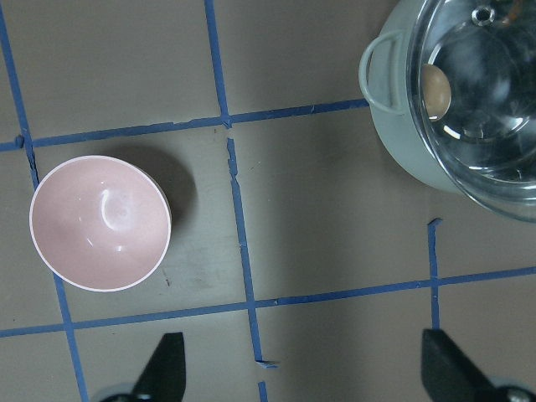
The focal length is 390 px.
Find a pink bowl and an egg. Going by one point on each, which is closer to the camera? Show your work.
Pink bowl: pixel (101, 215), depth ≈ 46.7 cm
Egg: pixel (436, 85), depth ≈ 38.5 cm
Compare the depths: 38.5 < 46.7
Closer: egg
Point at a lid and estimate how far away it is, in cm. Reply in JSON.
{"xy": [471, 60], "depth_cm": 41.9}
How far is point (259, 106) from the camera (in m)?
0.461
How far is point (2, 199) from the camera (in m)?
0.476
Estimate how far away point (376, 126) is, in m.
0.434
